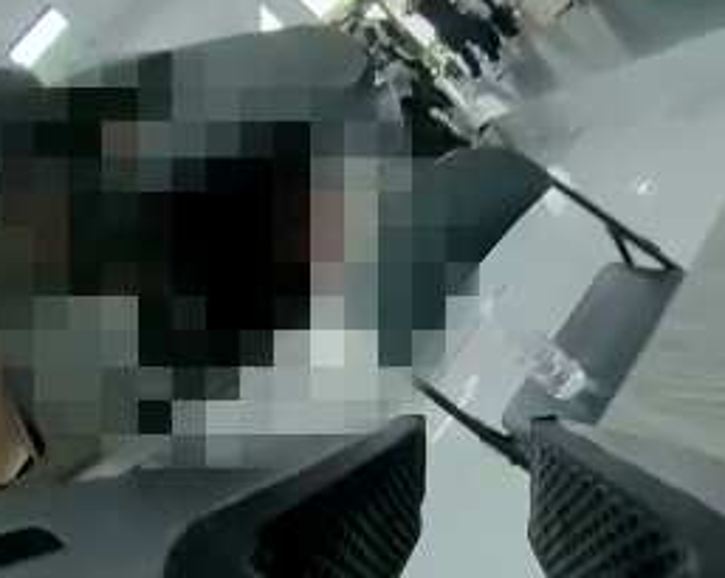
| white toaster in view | Nope. |
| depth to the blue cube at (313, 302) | Blue cube not visible. |
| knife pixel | Not found. |
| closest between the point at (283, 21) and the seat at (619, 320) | The seat at (619, 320). |
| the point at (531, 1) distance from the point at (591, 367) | 433.0 cm. |
